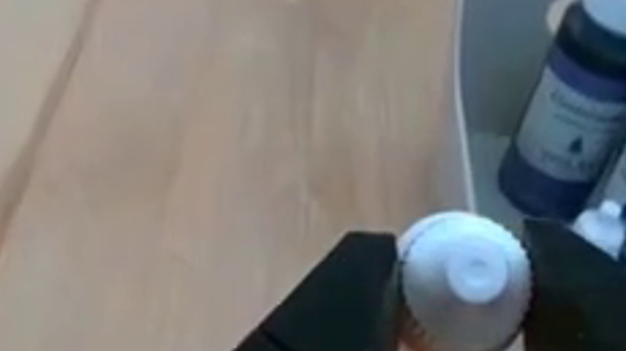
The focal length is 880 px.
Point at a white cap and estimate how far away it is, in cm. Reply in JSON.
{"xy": [458, 281], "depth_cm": 8.5}
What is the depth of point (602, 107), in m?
0.283
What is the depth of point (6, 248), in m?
0.269
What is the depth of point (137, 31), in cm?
36.6
